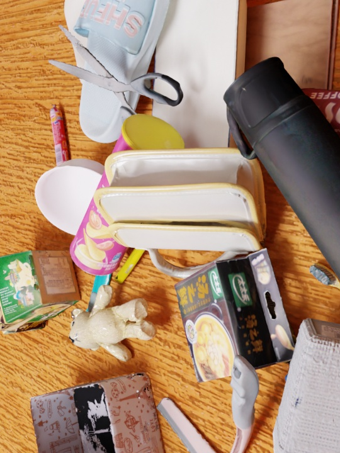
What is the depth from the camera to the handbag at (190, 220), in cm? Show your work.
Edge pixels: (95, 203), (266, 203)
True span across the view ≈ 18.0 cm
Span in the image = 266 - 95 = 171 px
Focal length ≈ 580 px
Depth = focal length * true span / span in the image = 580 * 18.0 / 171 = 61.1 cm
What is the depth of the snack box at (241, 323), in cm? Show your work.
Edge pixels: (227, 259), (255, 368)
True span across the view ≈ 11.7 cm
Span in the image = sqrt((255 - 227)^2 + (368 - 259)^2) = 113 px
Depth = focal length * true span / span in the image = 580 * 11.7 / 113 = 60.1 cm
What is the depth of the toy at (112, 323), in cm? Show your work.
Edge pixels: (72, 310), (154, 336)
True span across the view ≈ 10.9 cm
Span in the image = sqrt((154 - 72)^2 + (336 - 310)^2) = 86 px
Depth = focal length * true span / span in the image = 580 * 10.9 / 86 = 73.5 cm
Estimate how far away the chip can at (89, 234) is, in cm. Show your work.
Edge pixels: (161, 119), (79, 268)
True span across the view ≈ 20.1 cm
Span in the image = sqrt((161 - 79)^2 + (268 - 119)^2) = 170 px
Depth = focal length * true span / span in the image = 580 * 20.1 / 170 = 68.6 cm
